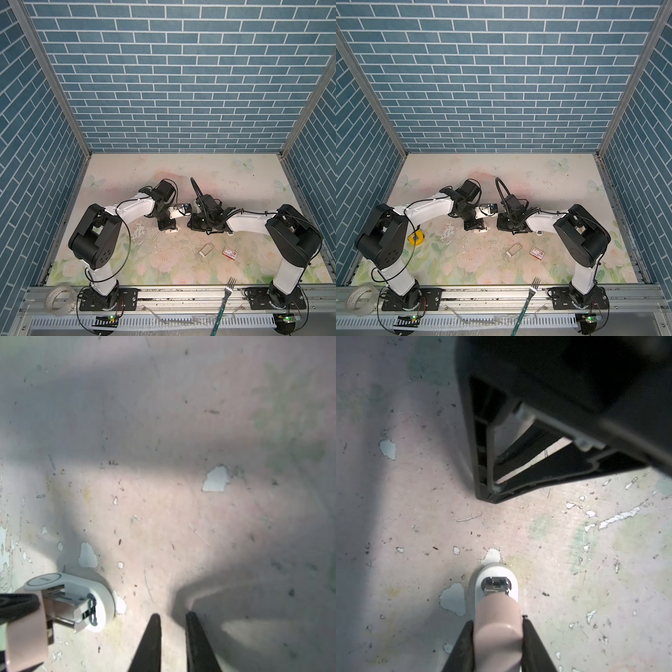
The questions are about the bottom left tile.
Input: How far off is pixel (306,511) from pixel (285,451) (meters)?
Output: 0.021m
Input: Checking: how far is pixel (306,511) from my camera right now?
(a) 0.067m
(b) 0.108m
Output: a
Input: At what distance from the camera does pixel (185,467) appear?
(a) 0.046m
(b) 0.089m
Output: b
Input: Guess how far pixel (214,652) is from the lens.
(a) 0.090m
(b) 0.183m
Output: a
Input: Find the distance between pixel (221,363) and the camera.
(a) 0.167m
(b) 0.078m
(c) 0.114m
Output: b
